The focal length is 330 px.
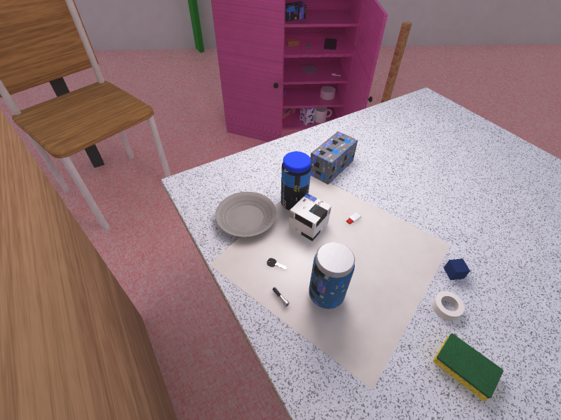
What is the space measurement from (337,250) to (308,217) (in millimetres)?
157

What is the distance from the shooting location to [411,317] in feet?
2.064

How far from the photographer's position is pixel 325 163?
837mm

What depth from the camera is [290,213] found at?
0.735 meters

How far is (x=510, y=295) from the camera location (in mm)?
665

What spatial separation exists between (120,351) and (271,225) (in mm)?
423

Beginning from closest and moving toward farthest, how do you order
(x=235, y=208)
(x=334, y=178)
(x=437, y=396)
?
(x=437, y=396) → (x=235, y=208) → (x=334, y=178)

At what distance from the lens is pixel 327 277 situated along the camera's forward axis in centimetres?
55.7

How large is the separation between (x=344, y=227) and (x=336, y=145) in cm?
23.6

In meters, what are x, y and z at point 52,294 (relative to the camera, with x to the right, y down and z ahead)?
(-0.321, 0.119, 0.459)

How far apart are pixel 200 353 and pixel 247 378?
0.192 metres

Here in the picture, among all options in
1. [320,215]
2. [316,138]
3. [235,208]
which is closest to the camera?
[320,215]

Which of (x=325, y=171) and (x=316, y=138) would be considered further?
(x=316, y=138)

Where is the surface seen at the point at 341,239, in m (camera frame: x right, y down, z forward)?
(0.140, 0.069, 0.753)

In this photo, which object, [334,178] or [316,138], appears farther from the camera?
[316,138]

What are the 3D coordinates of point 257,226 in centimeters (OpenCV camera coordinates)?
(-5.4, 3.9, 77.0)

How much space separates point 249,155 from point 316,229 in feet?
1.156

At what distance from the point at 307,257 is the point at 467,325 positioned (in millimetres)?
332

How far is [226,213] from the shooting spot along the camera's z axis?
0.790 meters

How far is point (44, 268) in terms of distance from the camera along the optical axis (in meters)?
0.473

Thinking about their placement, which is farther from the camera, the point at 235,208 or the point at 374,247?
the point at 235,208

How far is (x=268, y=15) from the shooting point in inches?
59.41

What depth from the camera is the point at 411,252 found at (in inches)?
28.86
